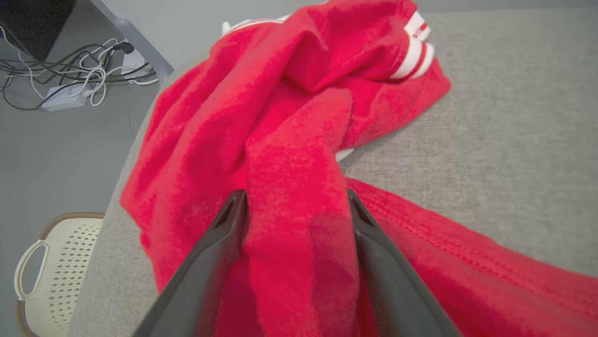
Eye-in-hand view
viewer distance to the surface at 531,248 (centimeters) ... 9.9
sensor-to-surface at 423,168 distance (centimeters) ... 12.5
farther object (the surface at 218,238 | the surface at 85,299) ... surface at 85,299
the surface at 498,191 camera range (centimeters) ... 11.2
